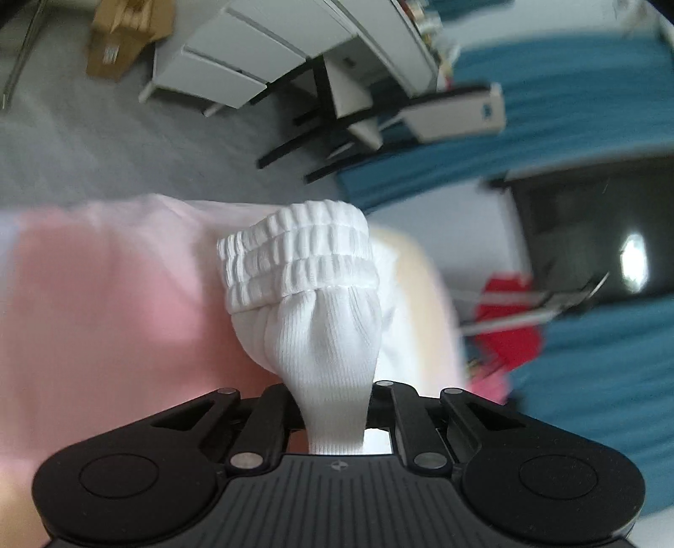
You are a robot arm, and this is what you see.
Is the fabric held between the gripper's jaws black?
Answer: No
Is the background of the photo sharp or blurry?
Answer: Blurry
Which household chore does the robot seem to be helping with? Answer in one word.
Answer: Laundry
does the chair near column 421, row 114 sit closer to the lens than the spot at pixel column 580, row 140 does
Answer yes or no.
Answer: yes
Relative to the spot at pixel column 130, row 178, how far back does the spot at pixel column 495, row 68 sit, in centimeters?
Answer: 61 centimeters
